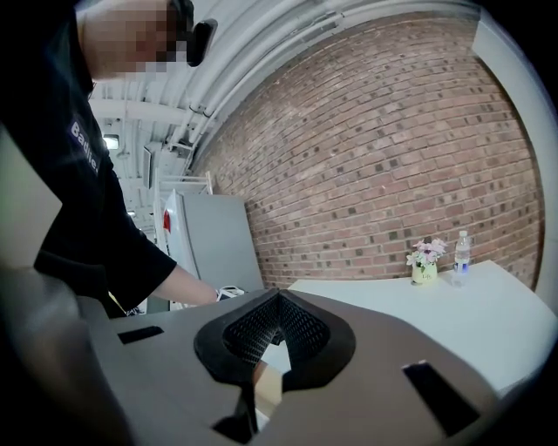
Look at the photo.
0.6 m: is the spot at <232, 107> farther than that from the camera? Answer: yes
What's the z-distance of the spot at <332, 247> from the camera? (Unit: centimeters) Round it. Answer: 74 cm
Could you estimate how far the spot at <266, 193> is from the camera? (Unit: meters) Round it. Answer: 1.00 m
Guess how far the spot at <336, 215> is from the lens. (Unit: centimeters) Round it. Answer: 71 cm
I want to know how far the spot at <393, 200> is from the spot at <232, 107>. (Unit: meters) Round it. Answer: 1.74 m
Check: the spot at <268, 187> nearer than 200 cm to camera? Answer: yes
